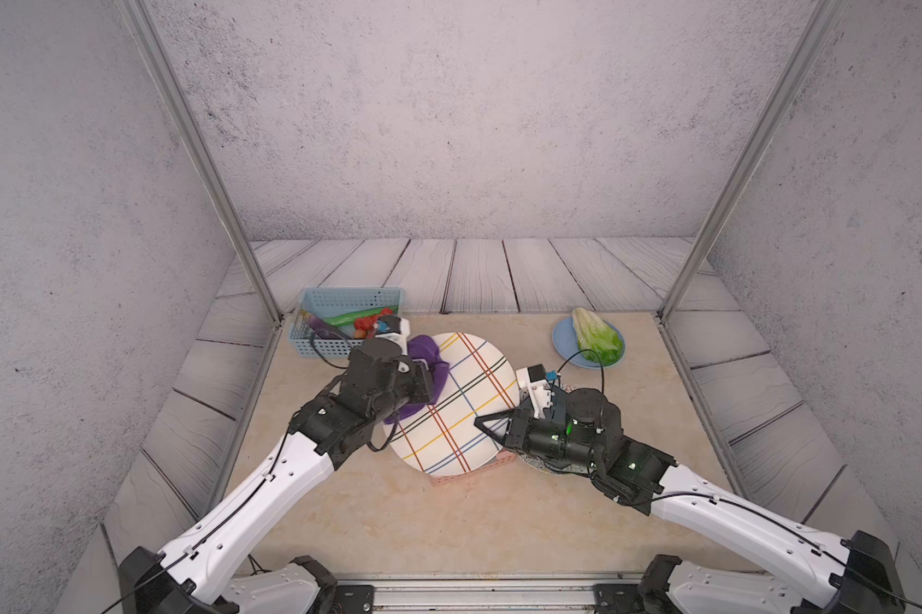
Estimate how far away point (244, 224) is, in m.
1.04
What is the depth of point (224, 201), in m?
0.97
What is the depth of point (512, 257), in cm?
113.0
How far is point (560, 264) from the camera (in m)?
1.15
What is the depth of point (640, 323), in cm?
122.4
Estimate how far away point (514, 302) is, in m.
1.24
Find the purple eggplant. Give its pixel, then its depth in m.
(322, 329), 1.173 m
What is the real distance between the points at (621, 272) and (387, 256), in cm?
65.7
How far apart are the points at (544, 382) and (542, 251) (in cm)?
55.4
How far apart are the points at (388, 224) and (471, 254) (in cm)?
23.1
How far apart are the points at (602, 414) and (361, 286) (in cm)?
83.3
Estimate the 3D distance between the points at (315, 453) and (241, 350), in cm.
72.0
